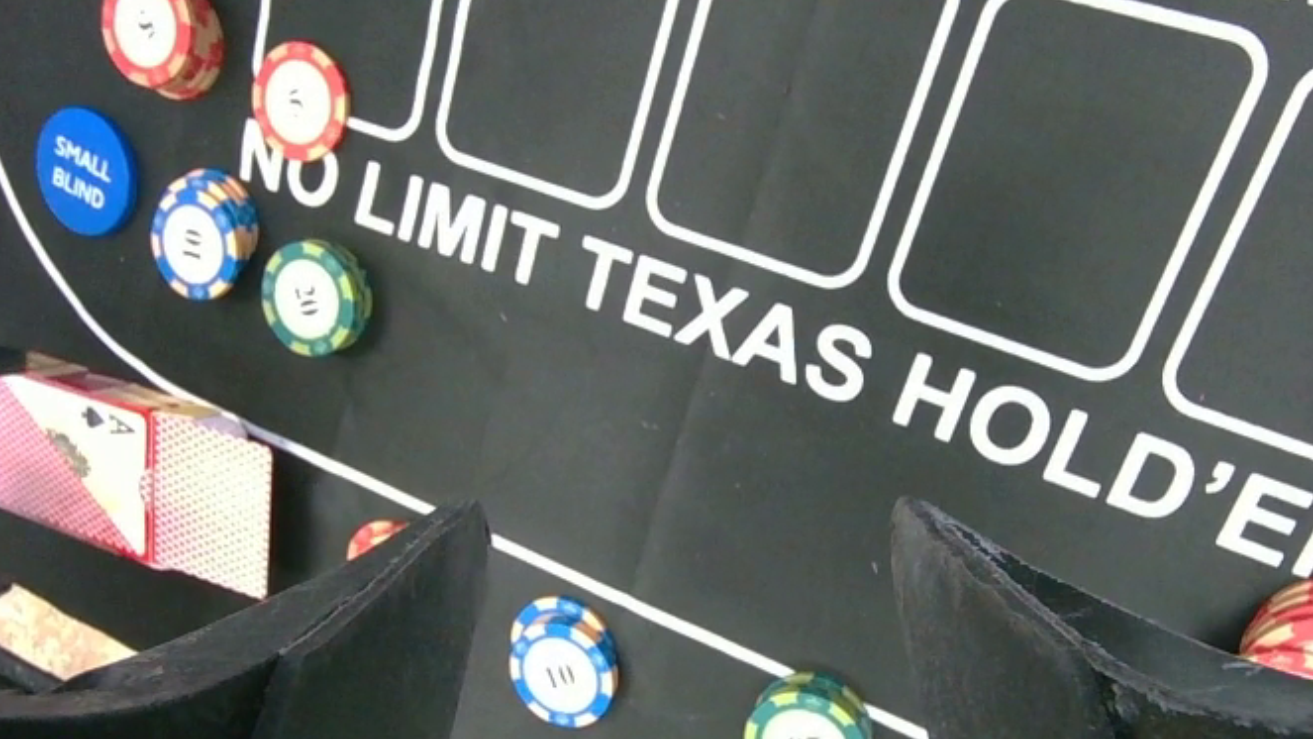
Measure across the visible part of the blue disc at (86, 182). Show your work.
True size ≈ 4.8 cm
Edge pixels: (86, 109), (86, 234)
Size in the image = 234 - 109 = 125 px
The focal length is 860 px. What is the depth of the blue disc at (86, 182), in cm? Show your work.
Depth = focal length × true size / size in the image = 860 × 4.8 / 125 = 33.0 cm
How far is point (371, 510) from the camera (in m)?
0.33
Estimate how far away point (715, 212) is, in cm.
26.3
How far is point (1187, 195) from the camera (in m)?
0.22
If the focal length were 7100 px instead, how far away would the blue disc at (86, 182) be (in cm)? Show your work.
Depth = focal length × true size / size in the image = 7100 × 4.8 / 125 = 272.6 cm
